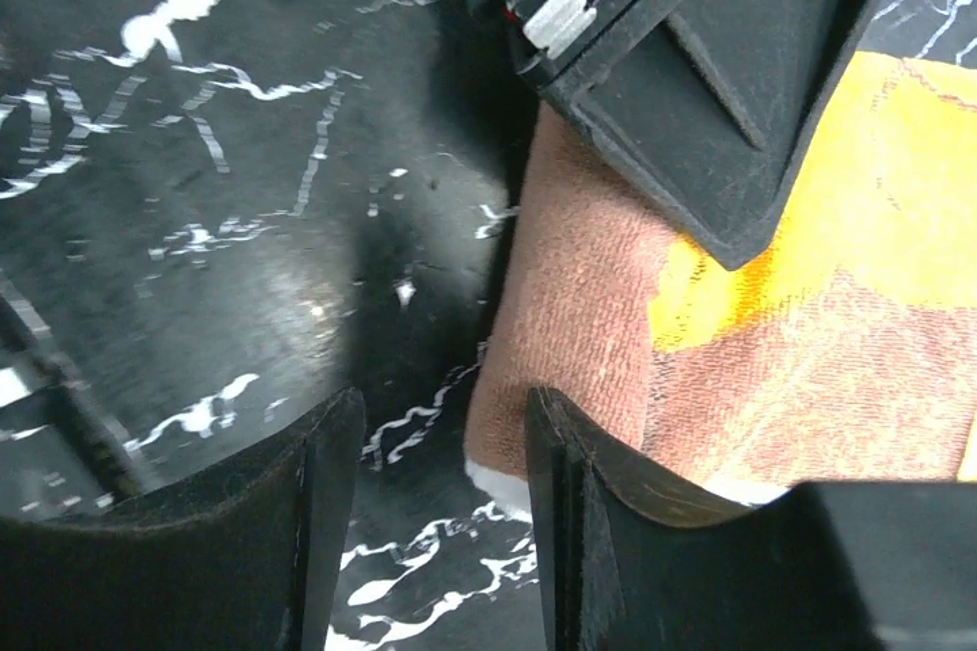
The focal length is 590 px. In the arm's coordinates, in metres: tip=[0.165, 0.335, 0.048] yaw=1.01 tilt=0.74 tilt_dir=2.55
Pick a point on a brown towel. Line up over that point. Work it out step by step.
Brown towel: at (797, 369)
Spot straight below the gripper: (443, 373)
Gap right in the picture ≈ 0.100 m
Gap up in the picture ≈ 0.005 m
Picture right, in the arm's axes = (cos(yaw), sin(yaw)) = (cos(1.01), sin(1.01)) = (0.532, 0.847)
Picture up, in the arm's axes = (-sin(yaw), cos(yaw)) = (-0.847, 0.532)
Move = gap right × picture right + gap up × picture up = 0.100 × (0.532, 0.847) + 0.005 × (-0.847, 0.532) = (0.049, 0.087) m
Target = tip + move = (0.165, 0.335) + (0.049, 0.087) = (0.214, 0.422) m
Distance to move = √(0.049² + 0.087²) = 0.100 m
Already lined up (within 0.02 m)? 0.100 ≥ 0.02, so no
